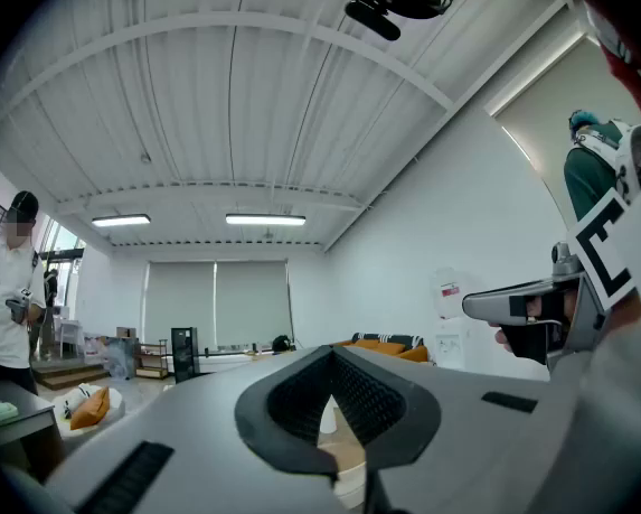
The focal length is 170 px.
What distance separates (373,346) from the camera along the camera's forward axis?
2.22 meters

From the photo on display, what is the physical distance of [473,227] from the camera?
118.5cm

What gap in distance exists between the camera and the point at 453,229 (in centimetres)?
138.2

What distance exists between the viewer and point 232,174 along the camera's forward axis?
6.122 ft

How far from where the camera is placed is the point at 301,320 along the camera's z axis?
3694 millimetres

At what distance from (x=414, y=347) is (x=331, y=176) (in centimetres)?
241.1

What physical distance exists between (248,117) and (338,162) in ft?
3.75

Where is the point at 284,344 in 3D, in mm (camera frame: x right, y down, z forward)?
(-779, 1867, 3334)

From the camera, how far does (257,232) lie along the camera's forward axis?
3346mm

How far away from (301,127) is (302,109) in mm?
195

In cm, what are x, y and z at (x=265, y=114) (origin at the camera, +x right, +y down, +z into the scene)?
(-52.0, -132.1, 127.3)

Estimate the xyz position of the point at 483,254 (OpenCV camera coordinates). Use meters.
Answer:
(1.408, -0.029, 1.101)

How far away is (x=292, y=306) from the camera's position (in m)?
3.73

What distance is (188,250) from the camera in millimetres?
3257

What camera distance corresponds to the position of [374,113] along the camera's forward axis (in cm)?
135.2

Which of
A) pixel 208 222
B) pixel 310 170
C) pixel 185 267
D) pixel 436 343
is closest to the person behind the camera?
pixel 436 343

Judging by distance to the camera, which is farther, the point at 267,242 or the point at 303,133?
the point at 267,242

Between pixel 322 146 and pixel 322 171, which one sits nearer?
pixel 322 146

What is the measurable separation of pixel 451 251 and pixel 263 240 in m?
3.45

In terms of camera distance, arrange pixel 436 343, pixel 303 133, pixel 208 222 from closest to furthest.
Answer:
pixel 436 343
pixel 303 133
pixel 208 222

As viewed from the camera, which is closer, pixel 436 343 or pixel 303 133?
pixel 436 343

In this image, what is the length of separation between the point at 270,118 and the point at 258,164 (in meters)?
0.60

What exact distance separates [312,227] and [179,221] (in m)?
2.53
